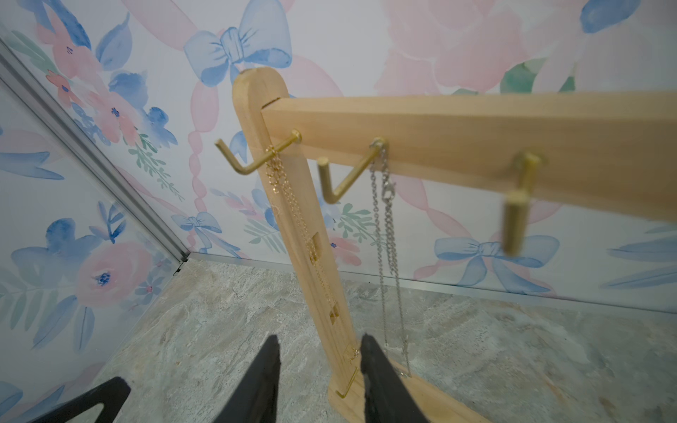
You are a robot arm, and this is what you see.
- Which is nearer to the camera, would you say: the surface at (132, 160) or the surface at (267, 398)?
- the surface at (267, 398)
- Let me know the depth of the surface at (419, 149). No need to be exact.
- around 78 mm
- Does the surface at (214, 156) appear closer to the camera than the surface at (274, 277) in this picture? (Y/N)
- Y
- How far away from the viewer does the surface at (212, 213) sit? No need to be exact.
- around 500 mm
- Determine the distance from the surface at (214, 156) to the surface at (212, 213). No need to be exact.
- around 151 mm
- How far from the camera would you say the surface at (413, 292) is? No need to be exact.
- around 408 mm
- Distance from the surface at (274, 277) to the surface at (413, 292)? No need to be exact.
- around 276 mm
